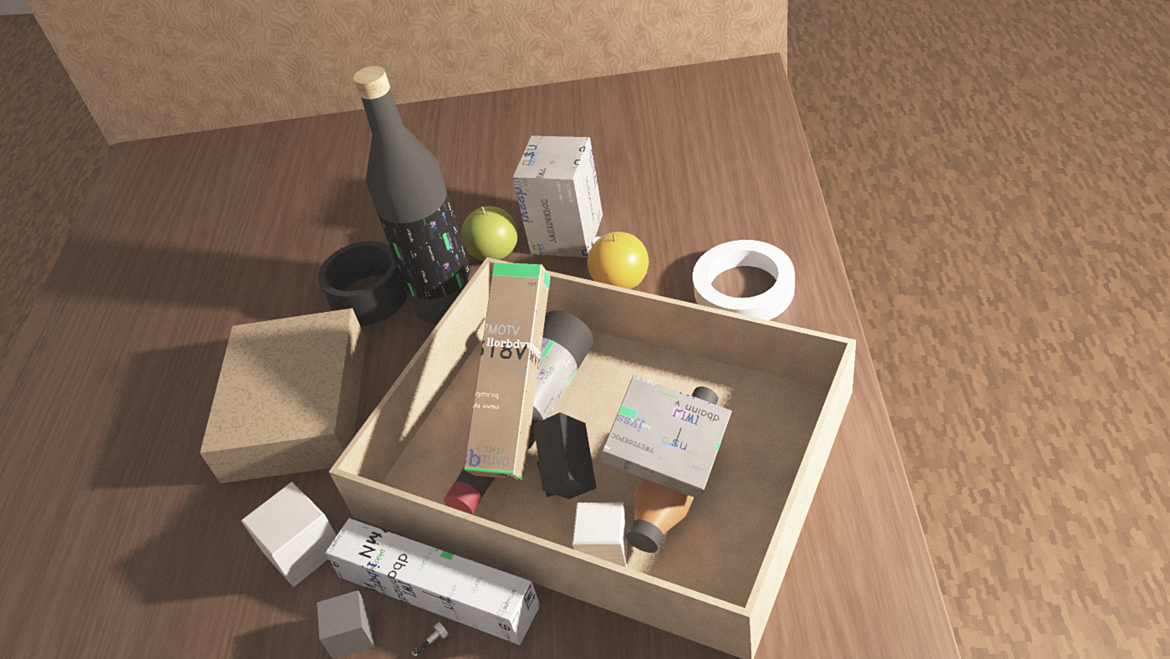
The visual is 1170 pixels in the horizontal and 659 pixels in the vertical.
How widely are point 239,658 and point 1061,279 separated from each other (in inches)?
70.03

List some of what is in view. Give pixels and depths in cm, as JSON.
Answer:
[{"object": "block", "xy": [291, 533], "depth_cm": 90.3}]

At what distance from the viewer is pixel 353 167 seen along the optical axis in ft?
4.528

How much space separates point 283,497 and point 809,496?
1.567ft

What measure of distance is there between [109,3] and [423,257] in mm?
652

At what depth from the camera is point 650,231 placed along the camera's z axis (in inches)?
47.33

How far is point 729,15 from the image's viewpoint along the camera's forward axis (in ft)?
4.547

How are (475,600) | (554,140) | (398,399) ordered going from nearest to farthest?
(475,600), (398,399), (554,140)

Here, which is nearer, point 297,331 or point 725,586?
point 725,586

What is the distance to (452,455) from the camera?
3.301 ft

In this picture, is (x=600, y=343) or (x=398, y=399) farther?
(x=600, y=343)

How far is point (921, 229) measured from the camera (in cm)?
222.4

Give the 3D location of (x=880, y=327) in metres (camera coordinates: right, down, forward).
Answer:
(0.597, -0.004, 2.044)

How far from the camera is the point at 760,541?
890 mm

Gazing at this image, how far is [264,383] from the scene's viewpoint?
104.2 centimetres

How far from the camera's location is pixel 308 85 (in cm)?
144.9

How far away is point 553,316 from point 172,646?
467mm

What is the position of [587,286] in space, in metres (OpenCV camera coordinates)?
(0.003, -0.045, 1.047)
